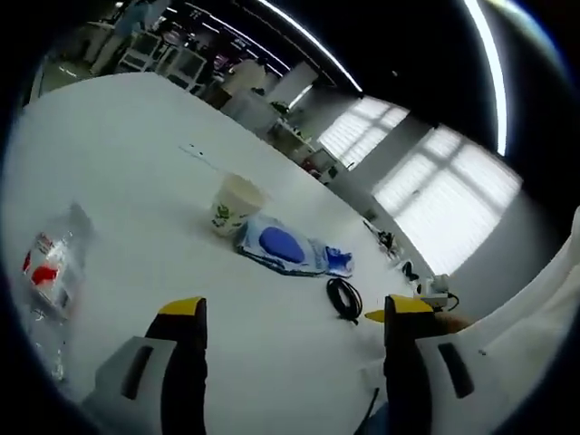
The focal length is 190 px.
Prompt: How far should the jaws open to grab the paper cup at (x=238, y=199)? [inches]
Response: Something like 2.3 inches.

